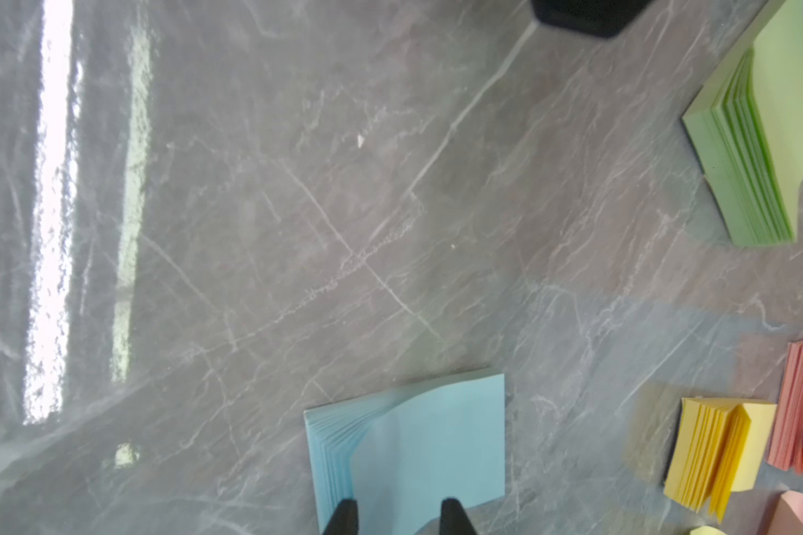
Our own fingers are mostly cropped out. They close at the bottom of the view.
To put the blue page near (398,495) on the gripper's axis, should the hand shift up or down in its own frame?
down

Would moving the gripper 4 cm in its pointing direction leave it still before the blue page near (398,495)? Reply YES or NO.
NO

